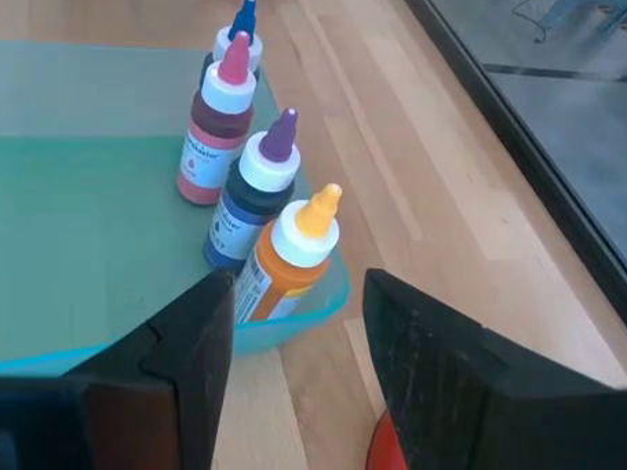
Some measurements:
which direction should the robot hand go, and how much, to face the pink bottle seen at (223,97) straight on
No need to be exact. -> Left by 0.03 meters; up by 0.03 meters
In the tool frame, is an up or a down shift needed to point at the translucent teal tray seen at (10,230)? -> Down
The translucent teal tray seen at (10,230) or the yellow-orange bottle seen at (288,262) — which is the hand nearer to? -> The yellow-orange bottle
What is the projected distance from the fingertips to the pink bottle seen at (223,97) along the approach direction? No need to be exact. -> 0.15 meters
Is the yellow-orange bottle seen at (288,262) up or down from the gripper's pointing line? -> Down
